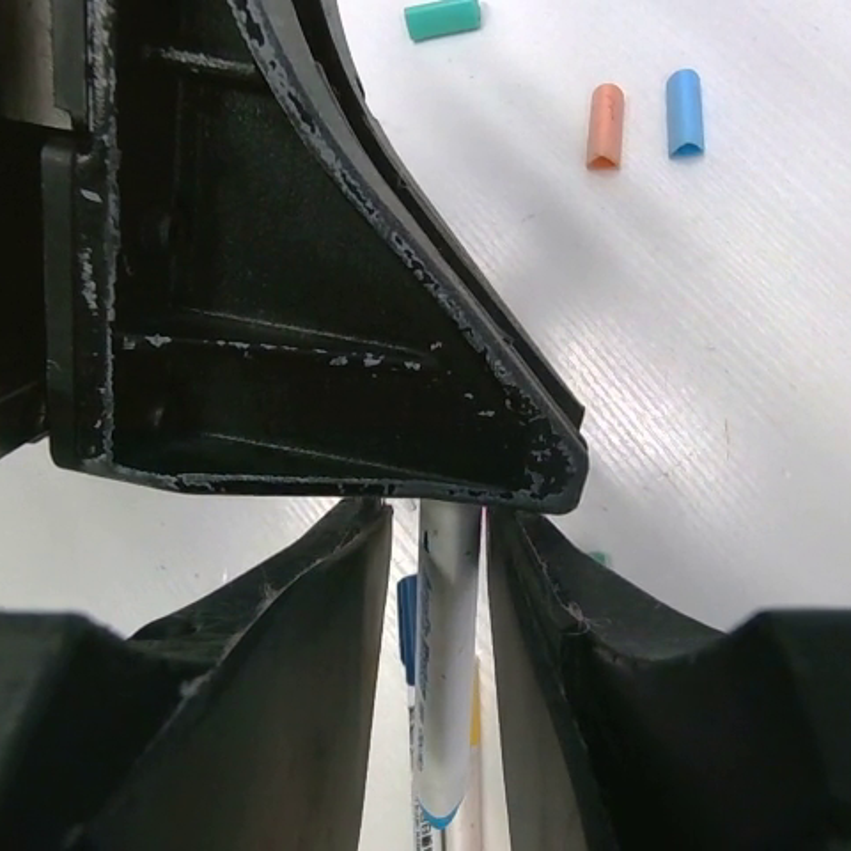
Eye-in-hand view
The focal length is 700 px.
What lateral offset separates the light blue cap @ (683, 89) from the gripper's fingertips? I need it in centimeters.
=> 9.0 to the right
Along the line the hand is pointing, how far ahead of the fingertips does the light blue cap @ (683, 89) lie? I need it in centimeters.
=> 17.8
